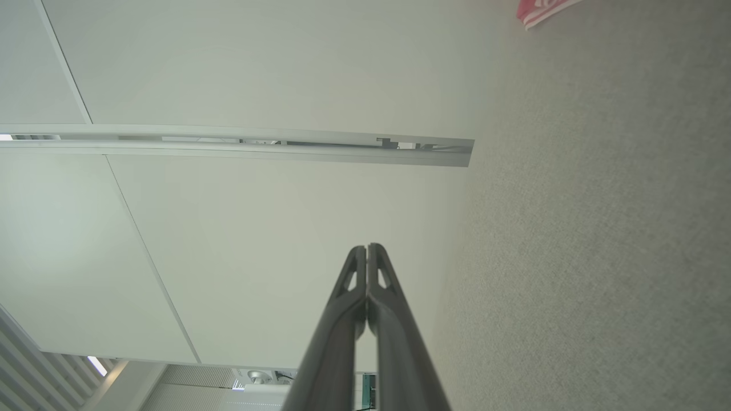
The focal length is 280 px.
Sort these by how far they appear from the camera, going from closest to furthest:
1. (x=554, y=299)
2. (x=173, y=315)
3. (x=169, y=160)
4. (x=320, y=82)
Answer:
1. (x=554, y=299)
2. (x=320, y=82)
3. (x=169, y=160)
4. (x=173, y=315)

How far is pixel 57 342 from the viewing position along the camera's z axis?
122.2cm

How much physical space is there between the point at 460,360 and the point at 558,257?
0.260 metres

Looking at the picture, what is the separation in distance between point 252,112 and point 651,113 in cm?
74.9

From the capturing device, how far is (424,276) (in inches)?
37.91

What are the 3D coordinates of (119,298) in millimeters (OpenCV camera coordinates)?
(-944, 268, 1057)

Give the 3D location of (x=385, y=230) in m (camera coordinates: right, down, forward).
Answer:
(0.064, 0.005, 0.871)

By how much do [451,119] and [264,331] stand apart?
3.385 ft

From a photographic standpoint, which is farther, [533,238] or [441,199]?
[441,199]

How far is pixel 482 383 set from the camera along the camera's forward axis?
1.045 feet

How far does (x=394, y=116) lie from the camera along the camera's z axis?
699mm

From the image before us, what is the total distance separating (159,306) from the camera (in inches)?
42.34

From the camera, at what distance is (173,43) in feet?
2.051

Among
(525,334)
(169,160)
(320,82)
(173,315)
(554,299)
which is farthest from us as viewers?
(173,315)

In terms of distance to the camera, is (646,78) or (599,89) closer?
(646,78)

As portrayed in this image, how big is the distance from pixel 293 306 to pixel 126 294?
63.9 centimetres

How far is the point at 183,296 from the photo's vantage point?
105.0 centimetres

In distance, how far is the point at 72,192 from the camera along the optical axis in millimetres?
829

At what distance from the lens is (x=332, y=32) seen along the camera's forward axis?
60.6 centimetres

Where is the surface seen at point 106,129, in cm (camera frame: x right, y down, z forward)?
(-69.0, -26.6, 72.8)

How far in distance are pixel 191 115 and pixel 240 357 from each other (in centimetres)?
101.4

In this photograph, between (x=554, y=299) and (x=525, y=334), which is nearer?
(x=554, y=299)

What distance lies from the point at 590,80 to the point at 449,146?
0.578 m
